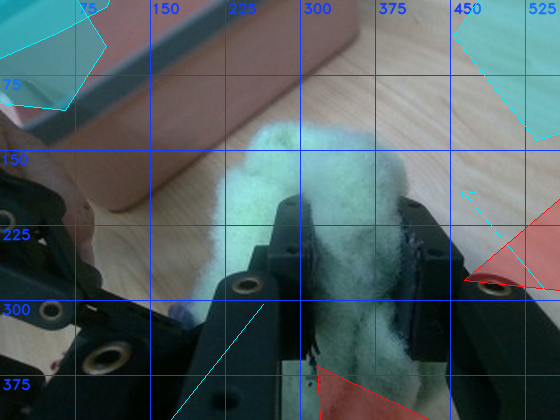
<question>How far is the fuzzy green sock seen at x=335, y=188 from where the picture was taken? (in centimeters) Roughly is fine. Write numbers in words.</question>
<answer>Eight centimetres</answer>
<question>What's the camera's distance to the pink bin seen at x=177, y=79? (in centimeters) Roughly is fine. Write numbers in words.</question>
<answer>Twenty-three centimetres</answer>
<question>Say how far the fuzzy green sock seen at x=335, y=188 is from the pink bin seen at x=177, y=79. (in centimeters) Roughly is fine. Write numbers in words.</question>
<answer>Eighteen centimetres</answer>
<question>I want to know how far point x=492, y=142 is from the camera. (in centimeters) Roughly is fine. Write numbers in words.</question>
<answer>Twenty-one centimetres</answer>
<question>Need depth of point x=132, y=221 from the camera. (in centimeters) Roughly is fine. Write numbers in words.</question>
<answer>Twenty-seven centimetres</answer>
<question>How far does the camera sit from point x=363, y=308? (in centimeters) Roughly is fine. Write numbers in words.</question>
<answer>Eight centimetres</answer>
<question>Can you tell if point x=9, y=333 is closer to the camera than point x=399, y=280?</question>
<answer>No</answer>
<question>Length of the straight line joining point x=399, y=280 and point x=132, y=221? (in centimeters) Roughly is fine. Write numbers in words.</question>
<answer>Twenty-two centimetres</answer>
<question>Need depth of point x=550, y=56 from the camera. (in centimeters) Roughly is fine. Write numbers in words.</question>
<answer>Twenty-three centimetres</answer>
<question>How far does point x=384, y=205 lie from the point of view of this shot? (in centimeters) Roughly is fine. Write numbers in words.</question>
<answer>Eight centimetres</answer>
